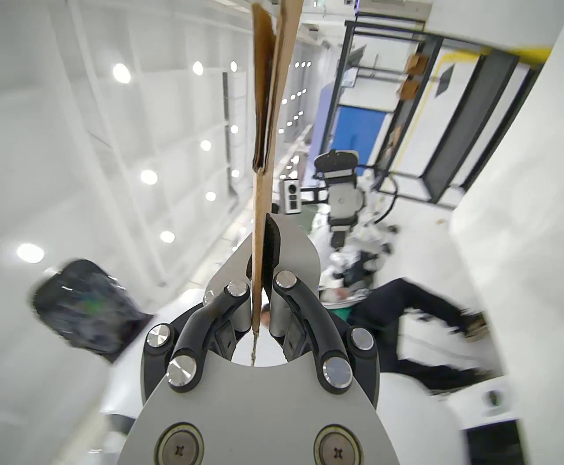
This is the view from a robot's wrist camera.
Between the point at column 292, row 108 and the point at column 83, row 86, the one that comes first in depth is the point at column 83, row 86.
The point at column 98, row 335 appears at a camera distance of 1.4 feet.
The actual distance between the point at column 83, row 86 and the point at column 423, row 230 is close to 13.5 feet.
Measured in 3D, the distance from the point at column 218, row 171 to the point at column 292, row 108 is 9.8 feet.
Of the point at column 423, row 230 and the point at column 176, row 182, the one sitting further away is the point at column 176, row 182.
The distance between the camera and the point at column 202, row 246 comes out to 15.1 feet.
Going straight from the point at column 176, row 182 to the point at column 202, row 246 covers 4.9 feet.
The point at column 218, row 171 lies at roughly 14.7 feet from the camera.
